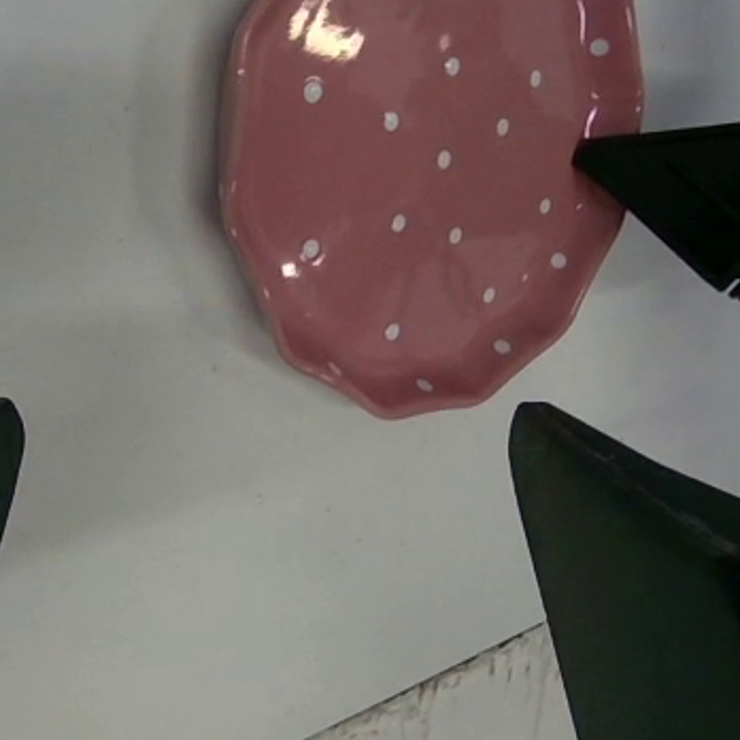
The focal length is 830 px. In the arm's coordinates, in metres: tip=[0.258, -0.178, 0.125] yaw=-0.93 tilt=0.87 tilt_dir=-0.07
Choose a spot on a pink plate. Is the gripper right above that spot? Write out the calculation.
Pink plate: at (434, 43)
Where the gripper would land: (41, 298)
Gap right in the picture ≈ 0.137 m
Gap up in the picture ≈ 0.072 m
Picture right, in the arm's axes = (cos(yaw), sin(yaw)) = (cos(-0.93), sin(-0.93)) = (0.598, -0.802)
Picture up, in the arm's axes = (-sin(yaw), cos(yaw)) = (0.802, 0.598)
Move = gap right × picture right + gap up × picture up = 0.137 × (0.598, -0.802) + 0.072 × (0.802, 0.598) = (0.140, -0.067) m
Goal = tip + move = (0.258, -0.178) + (0.140, -0.067) = (0.398, -0.245) m
Distance to move = √(0.140² + (-0.067)²) = 0.155 m
Lined up (within 0.02 m)? 0.155 ≥ 0.02, so no
